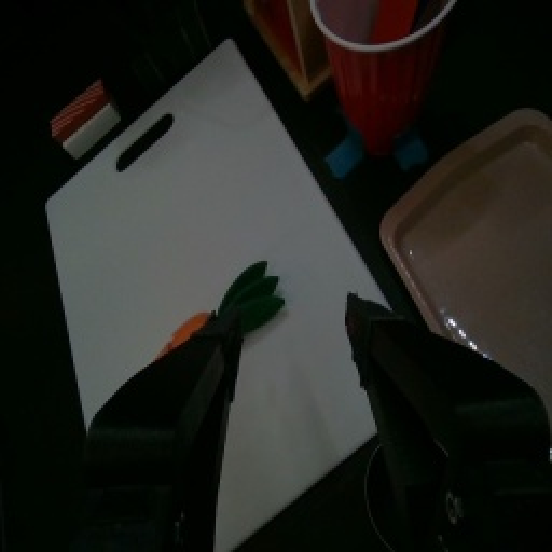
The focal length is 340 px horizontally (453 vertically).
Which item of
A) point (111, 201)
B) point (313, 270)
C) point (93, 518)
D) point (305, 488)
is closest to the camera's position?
point (93, 518)

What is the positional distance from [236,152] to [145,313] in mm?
152

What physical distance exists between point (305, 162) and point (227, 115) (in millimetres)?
108

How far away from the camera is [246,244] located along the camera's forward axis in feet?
1.031

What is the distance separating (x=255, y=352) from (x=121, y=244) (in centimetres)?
18.4

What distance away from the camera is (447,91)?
300 mm

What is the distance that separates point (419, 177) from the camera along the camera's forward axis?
0.281 metres

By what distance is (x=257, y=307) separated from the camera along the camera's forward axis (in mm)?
276

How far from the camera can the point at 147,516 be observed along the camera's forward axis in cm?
6.7

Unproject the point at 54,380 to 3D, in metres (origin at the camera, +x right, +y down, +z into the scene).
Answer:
(-0.225, 0.081, 0.340)

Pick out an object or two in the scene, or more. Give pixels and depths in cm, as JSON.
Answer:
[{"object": "tan tray", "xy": [492, 212], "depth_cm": 25.4}]

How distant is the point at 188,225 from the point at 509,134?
28.2 cm

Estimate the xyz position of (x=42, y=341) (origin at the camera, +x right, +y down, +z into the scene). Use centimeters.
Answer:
(-25.3, 5.4, 36.0)

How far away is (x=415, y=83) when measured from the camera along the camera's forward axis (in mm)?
224

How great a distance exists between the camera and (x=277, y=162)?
0.332 metres

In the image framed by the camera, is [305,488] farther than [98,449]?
Yes

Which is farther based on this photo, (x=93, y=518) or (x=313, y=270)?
(x=313, y=270)

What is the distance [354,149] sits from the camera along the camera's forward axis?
307mm
